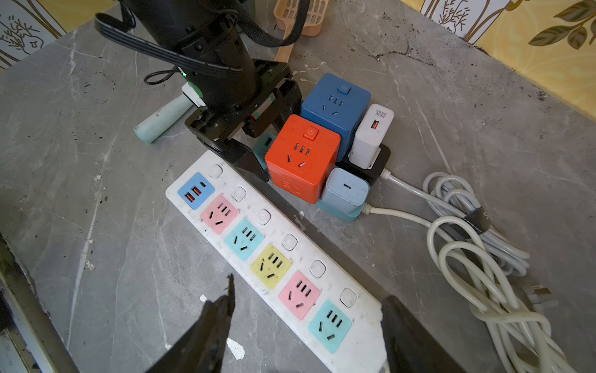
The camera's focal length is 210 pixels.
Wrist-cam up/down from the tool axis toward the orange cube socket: up
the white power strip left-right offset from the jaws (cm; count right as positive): -4.0
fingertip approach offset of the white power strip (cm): 11.4
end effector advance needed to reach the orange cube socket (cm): 13.0
